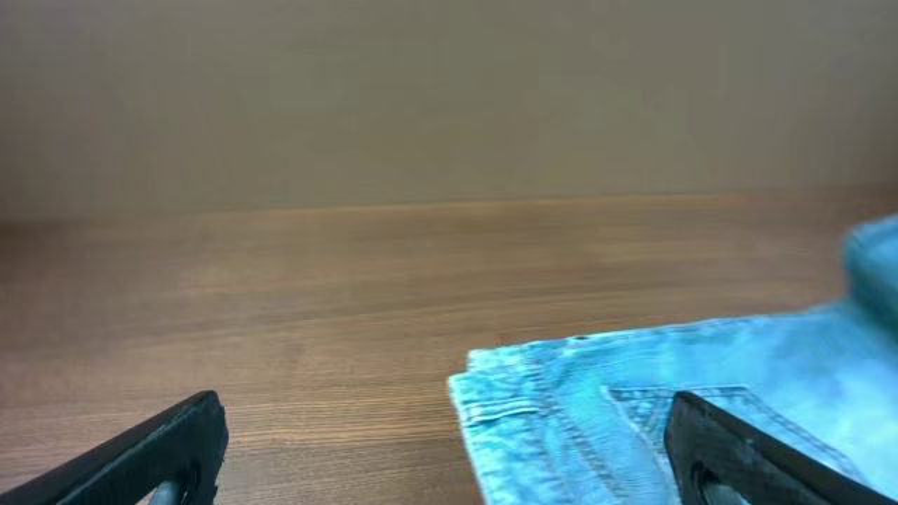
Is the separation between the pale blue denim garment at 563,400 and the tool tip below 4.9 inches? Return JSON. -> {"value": false}
